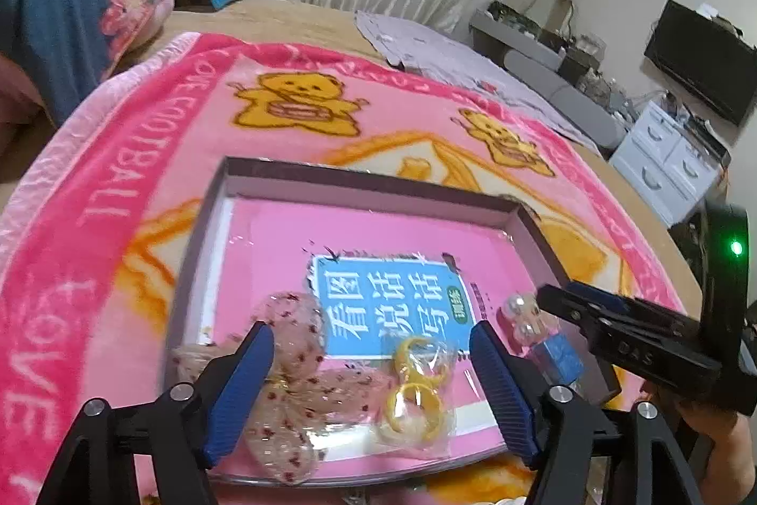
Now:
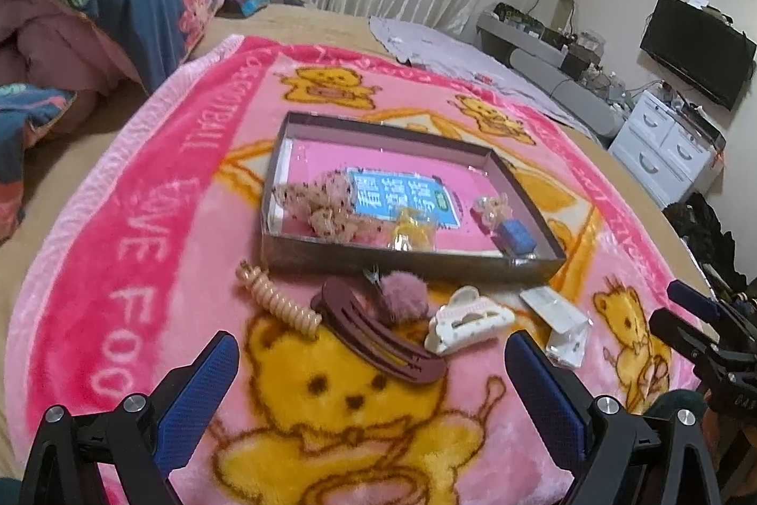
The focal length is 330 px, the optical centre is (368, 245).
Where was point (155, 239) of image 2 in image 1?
[40, 402]
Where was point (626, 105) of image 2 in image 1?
[628, 115]
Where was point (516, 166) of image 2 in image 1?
[540, 215]
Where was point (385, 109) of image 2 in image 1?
[373, 136]
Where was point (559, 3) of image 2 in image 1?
[556, 4]
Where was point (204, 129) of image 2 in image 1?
[116, 181]
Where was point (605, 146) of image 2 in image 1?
[606, 159]
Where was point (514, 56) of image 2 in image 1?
[508, 57]
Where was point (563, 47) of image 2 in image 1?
[560, 50]
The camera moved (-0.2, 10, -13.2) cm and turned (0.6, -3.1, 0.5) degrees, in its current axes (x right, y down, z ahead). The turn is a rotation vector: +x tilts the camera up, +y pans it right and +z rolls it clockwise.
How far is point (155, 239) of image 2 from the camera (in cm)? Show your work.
Same point in image 1: (40, 402)
Lens distortion: too large to triangulate
Depth by eye ≈ 24.1 cm
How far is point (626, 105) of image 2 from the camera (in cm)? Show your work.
Same point in image 1: (628, 115)
Lens distortion: too large to triangulate
Depth by eye ≈ 135.0 cm
